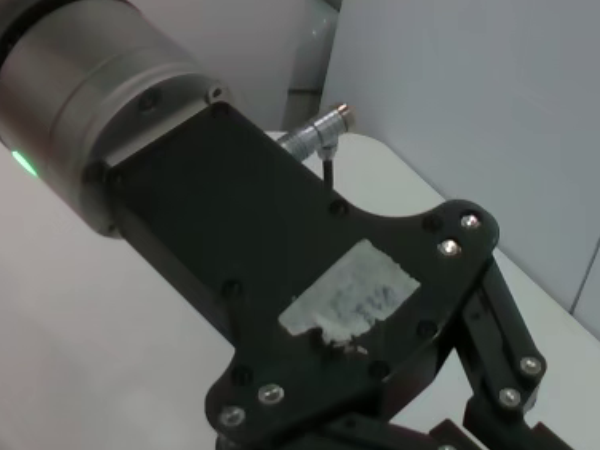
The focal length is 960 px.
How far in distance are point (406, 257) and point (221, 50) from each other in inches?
25.58

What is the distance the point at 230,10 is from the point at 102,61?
59.0 centimetres

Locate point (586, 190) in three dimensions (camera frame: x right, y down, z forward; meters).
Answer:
(0.183, -0.022, 0.609)

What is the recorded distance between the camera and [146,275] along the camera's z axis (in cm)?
57.5

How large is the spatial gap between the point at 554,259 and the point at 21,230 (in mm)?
340

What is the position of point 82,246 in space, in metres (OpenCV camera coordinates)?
(-0.129, 0.013, 0.588)

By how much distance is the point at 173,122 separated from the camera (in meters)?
0.28

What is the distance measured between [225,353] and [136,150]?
264mm

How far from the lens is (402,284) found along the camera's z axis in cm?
24.0

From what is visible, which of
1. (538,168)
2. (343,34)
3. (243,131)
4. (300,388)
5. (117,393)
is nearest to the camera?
(300,388)

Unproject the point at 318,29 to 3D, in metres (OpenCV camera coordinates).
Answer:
(0.018, -0.187, 0.934)

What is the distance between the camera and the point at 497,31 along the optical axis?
2.223 feet

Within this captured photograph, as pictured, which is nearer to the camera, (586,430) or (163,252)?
(163,252)

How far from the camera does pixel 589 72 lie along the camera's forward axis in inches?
23.62

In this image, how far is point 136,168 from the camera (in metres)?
0.27

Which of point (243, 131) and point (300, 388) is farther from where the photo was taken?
point (243, 131)

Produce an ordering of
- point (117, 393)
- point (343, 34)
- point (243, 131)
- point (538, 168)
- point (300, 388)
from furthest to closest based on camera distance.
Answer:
point (343, 34) > point (538, 168) > point (117, 393) > point (243, 131) > point (300, 388)

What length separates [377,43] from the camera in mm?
828

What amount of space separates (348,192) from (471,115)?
0.11m

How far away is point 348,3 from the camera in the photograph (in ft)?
2.83

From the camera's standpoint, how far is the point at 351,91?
873mm

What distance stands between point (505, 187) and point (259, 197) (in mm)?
451

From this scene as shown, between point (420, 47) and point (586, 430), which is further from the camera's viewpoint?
point (420, 47)
